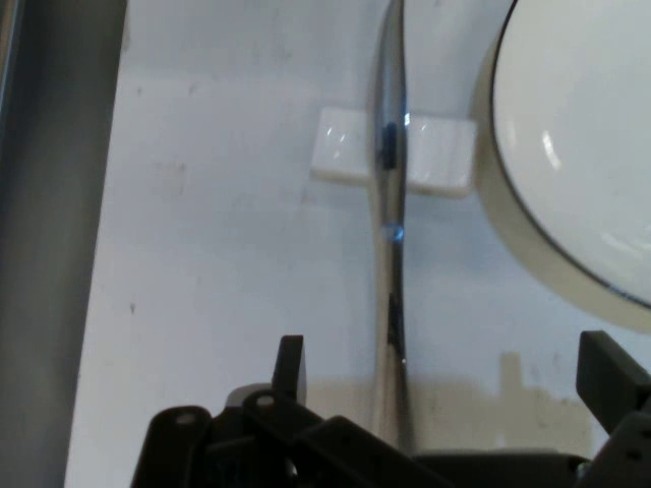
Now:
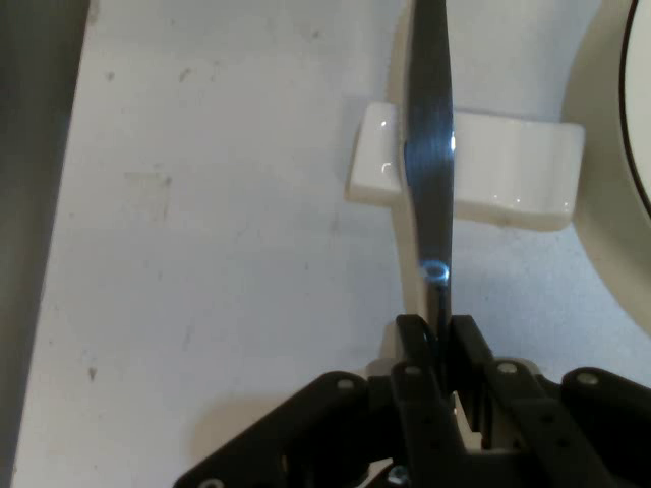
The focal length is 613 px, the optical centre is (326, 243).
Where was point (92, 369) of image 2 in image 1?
[132, 305]
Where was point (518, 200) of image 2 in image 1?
[428, 177]
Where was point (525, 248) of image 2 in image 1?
[440, 212]
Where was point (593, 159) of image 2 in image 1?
[489, 144]
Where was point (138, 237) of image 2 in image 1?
[162, 211]
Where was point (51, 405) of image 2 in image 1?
[104, 333]
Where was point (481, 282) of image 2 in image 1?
[408, 238]
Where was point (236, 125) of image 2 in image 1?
[231, 125]
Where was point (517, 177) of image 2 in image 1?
[427, 160]
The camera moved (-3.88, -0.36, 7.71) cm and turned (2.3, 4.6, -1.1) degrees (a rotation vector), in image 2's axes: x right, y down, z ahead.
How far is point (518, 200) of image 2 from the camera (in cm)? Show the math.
Match in image 1: (428, 177)
Lens distortion: small
Corrected for the turn = (428, 177) rotated by (-2.3, -4.6, 1.1) degrees = (379, 204)
Parallax in x = 379 - 518 = -139 px
Pixels from centre = 379 - 326 = 53 px
Depth = (focal length * move right - pixels from centre * move ahead) / parallax = (613 * (-3.88) - 53 * 7.71) / (-139) = (-2378.44 - 408.63) / (-139) = -2787.07 / (-139) = 20.1 cm
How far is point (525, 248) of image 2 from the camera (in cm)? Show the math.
Match in image 1: (440, 212)
Lens distortion: small
Corrected for the turn = (440, 212) rotated by (-2.3, -4.6, 1.1) degrees = (390, 239)
Parallax in x = 390 - 525 = -135 px
Pixels from centre = 390 - 326 = 64 px
Depth = (focal length * move right - pixels from centre * move ahead) / parallax = (613 * (-3.88) - 64 * 7.71) / (-135) = (-2378.44 - 493.44) / (-135) = -2871.88 / (-135) = 21.3 cm
